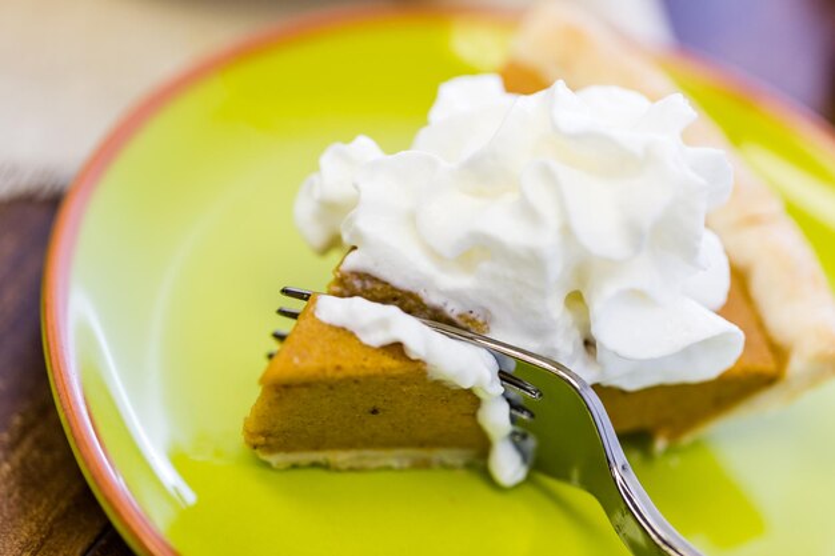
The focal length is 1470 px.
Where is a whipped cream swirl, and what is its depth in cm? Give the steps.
Location: (547, 227)
Edges: (323, 159), (727, 279)
Span in pixels = √((727 - 323)² + (279 - 159)²) = 421 px
Real span ≈ 7.8 cm
Distance from the camera = focal length × real span / span in pixels = 1470 × 7.8 / 421 = 27.2 cm
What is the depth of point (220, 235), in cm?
32.2
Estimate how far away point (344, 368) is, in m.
0.27
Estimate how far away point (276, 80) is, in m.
0.35
